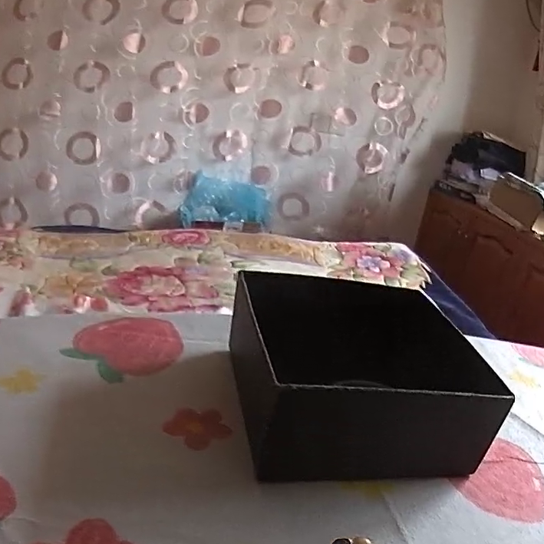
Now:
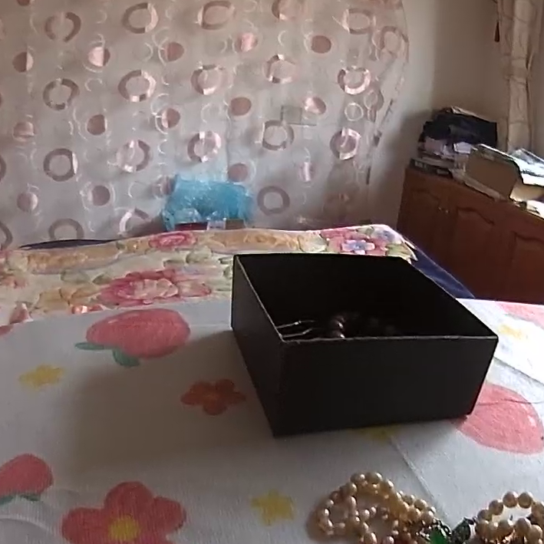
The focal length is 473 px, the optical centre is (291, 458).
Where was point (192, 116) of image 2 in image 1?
[221, 113]
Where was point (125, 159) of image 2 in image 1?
[149, 150]
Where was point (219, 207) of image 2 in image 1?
[237, 208]
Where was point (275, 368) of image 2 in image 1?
[265, 411]
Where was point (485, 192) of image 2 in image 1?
[507, 220]
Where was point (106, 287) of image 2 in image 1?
[113, 279]
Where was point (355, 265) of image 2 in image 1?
[365, 297]
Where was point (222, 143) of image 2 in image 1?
[247, 144]
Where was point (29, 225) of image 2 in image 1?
[45, 205]
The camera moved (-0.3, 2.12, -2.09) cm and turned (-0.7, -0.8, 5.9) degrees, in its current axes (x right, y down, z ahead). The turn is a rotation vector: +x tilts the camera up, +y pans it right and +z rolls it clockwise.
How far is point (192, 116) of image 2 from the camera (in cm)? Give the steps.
Match in image 1: (221, 113)
Lens distortion: too large to triangulate
Depth by eye ≈ 157.4 cm
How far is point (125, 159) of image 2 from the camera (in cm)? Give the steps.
Match in image 1: (149, 150)
Lens distortion: too large to triangulate
Depth by eye ≈ 160.0 cm
